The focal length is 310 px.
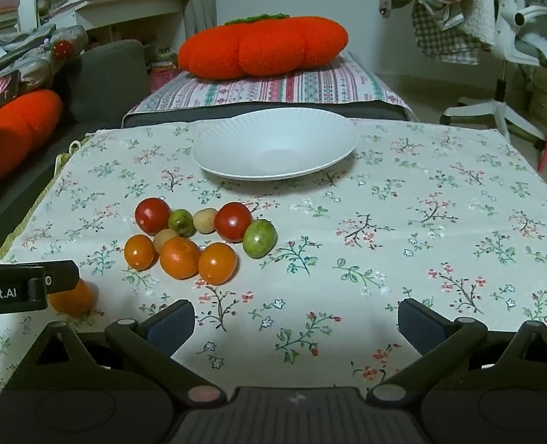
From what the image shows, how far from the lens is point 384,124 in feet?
1.620

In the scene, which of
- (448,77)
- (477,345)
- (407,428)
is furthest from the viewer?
(448,77)

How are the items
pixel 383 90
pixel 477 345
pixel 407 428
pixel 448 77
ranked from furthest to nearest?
pixel 448 77, pixel 383 90, pixel 477 345, pixel 407 428

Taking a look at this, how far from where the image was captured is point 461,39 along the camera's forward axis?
0.882 metres

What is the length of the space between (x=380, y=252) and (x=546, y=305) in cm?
16.6

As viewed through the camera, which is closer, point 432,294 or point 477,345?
point 477,345

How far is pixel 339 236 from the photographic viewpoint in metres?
0.287

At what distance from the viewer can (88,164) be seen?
451 mm

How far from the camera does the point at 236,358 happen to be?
0.201 m

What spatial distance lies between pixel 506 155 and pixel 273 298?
45.0cm

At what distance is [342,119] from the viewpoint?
409mm

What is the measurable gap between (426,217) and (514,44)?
107.7cm

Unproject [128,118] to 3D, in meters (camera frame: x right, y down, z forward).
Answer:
(-0.290, -0.205, 0.554)

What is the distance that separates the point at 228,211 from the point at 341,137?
0.187 metres

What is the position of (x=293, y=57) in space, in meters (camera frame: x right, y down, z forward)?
(0.031, -0.297, 0.512)

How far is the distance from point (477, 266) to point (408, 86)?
186.9cm

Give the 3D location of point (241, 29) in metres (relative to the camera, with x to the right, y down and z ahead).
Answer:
(-0.067, -0.371, 0.523)

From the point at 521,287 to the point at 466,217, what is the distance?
10.6 cm

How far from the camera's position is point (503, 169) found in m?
0.369

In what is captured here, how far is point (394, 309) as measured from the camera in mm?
218

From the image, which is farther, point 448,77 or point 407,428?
point 448,77

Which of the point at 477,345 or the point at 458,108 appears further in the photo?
the point at 458,108

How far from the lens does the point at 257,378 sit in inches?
7.38
